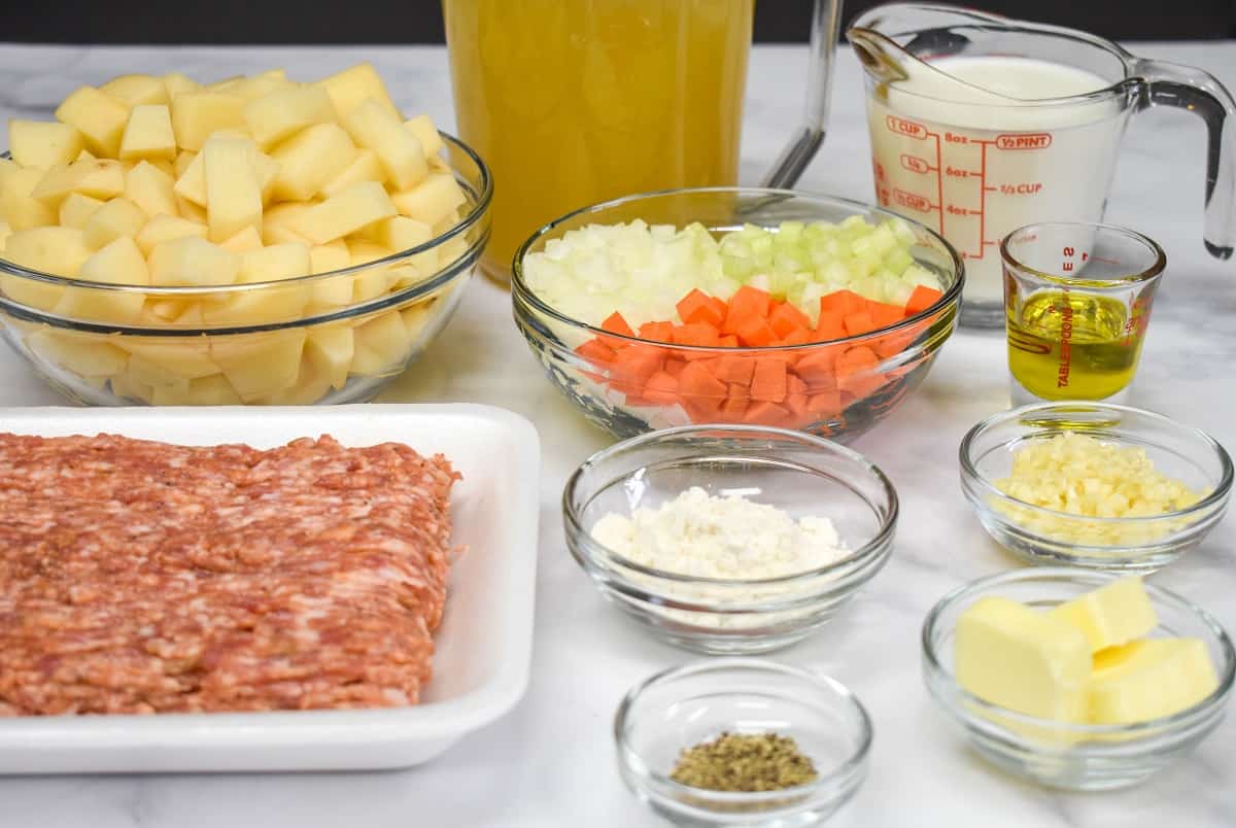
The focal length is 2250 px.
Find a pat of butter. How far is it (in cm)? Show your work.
Pixel: (1022, 660)
Endpoints: (957, 622), (1086, 696)
Size in pixels = sqrt((1086 - 957)^2 + (696 - 622)^2) = 149 px
Physical size: about 3.7 cm
Distance from the camera = focal length * physical size / size in pixels = 2250 * 3.7 / 149 = 55.9 cm
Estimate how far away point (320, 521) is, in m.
0.616
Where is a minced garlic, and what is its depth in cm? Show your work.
Pixel: (1092, 490)
Endpoints: (995, 481), (1200, 498)
Size in pixels = sqrt((1200 - 995)^2 + (498 - 481)^2) = 206 px
Physical size: about 5.9 cm
Distance from the camera = focal length * physical size / size in pixels = 2250 * 5.9 / 206 = 64.4 cm
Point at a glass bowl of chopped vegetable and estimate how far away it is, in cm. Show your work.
Pixel: (734, 310)
Endpoints: (515, 307), (953, 310)
Size in pixels = sqrt((953 - 515)^2 + (310 - 307)^2) = 438 px
Physical size: about 13.7 cm
Distance from the camera = focal length * physical size / size in pixels = 2250 * 13.7 / 438 = 70.4 cm
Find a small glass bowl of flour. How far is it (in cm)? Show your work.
Pixel: (728, 531)
Endpoints: (568, 529), (891, 533)
Size in pixels = sqrt((891 - 568)^2 + (533 - 529)^2) = 323 px
Physical size: about 9.0 cm
Distance from the camera = focal length * physical size / size in pixels = 2250 * 9.0 / 323 = 62.7 cm
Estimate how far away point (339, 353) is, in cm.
70.0
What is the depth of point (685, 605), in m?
0.596
